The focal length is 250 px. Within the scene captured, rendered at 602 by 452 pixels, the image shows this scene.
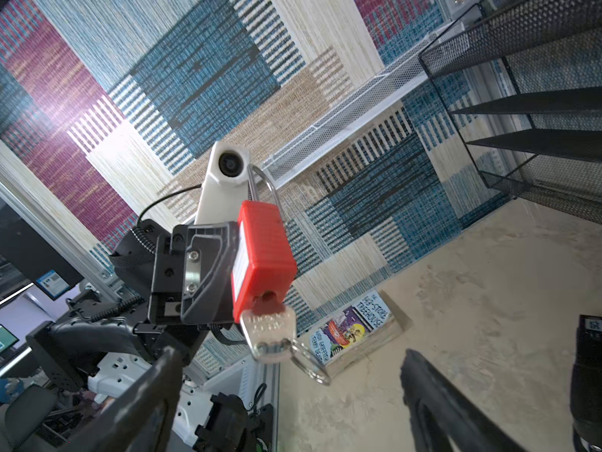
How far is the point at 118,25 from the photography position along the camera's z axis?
20.01 inches

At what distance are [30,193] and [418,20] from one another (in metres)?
0.980

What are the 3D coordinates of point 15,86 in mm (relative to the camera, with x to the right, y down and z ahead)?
(-627, -288, 534)

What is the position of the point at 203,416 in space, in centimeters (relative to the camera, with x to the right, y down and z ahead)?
(-16.0, 29.1, 41.5)

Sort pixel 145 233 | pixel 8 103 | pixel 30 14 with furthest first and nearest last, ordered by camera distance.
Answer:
pixel 8 103, pixel 30 14, pixel 145 233

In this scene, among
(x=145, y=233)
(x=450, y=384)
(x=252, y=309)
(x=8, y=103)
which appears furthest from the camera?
(x=8, y=103)

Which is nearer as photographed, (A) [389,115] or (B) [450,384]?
(B) [450,384]

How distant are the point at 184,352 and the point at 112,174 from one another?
52.9cm

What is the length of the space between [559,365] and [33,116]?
1041 millimetres

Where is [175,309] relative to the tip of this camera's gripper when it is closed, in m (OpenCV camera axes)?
(-0.086, 0.006, 0.085)

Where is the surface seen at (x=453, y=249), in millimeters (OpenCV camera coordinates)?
(347, 50, 591)

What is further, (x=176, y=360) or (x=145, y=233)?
(x=145, y=233)

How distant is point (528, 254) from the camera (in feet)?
1.562

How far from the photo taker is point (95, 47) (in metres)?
0.517

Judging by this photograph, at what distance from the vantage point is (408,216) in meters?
0.673

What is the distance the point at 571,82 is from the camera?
1.402 ft

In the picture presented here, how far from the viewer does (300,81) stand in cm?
56.3

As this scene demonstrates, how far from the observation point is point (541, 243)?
1.559 feet

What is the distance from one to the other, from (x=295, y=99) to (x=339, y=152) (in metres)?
0.154

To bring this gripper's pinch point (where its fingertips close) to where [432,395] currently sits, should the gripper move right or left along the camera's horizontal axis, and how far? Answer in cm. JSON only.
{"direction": "right", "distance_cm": 4.3}

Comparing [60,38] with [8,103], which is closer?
[60,38]

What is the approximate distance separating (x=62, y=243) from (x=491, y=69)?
1060 mm

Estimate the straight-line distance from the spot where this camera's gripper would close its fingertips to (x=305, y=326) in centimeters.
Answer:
71.6

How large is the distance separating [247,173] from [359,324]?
44.2 cm

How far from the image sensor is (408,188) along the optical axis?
65.0cm

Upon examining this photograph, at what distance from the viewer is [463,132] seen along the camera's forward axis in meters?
0.615

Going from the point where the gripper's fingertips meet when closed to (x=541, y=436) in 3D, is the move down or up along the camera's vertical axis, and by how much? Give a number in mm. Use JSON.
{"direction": "down", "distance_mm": 173}
